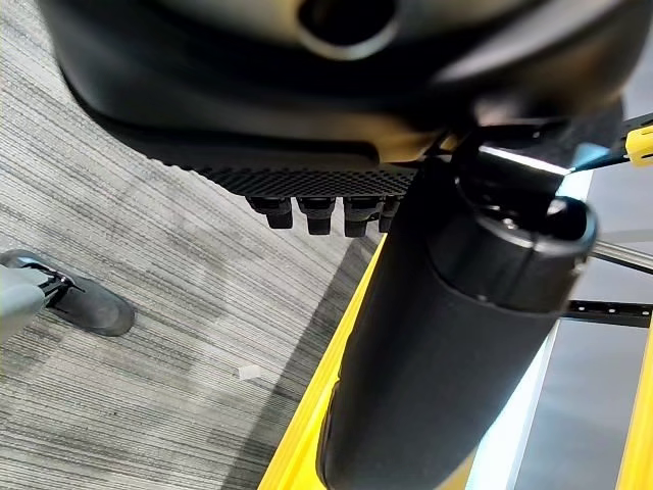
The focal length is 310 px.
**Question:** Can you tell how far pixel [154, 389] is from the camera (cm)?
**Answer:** 52.5cm

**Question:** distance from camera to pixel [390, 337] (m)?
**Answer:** 0.069m

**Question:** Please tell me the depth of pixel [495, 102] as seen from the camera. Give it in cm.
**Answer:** 5.0cm

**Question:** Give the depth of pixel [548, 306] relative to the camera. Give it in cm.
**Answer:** 6.0cm

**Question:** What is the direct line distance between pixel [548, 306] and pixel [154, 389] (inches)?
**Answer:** 24.7in

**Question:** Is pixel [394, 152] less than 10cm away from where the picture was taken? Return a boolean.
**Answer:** True

